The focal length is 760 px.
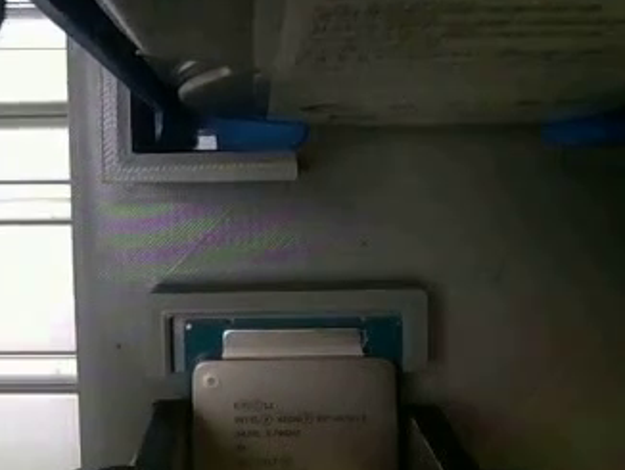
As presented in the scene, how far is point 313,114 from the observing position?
13.1cm

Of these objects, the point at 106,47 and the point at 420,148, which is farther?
the point at 420,148

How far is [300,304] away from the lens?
0.517ft

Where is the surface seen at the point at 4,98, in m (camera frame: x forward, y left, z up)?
(0.163, 0.069, 0.031)

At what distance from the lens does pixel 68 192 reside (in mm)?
166

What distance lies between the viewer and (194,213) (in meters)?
0.162

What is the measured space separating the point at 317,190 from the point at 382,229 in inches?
0.65

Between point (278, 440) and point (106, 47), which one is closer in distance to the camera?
point (106, 47)

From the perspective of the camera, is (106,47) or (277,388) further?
(277,388)

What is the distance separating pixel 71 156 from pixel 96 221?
15 millimetres

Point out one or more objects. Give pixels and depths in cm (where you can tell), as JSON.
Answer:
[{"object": "hard drive", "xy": [541, 12]}, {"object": "cpu", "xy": [296, 451], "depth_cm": 15.2}]

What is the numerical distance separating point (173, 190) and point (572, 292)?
90 millimetres

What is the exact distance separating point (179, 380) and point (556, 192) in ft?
0.298

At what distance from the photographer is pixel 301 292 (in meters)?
0.157

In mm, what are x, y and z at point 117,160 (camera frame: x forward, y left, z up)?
(122, 32, 12)

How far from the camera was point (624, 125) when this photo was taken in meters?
0.152

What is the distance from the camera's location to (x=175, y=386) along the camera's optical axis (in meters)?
0.163

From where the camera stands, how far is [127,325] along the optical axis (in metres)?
0.164
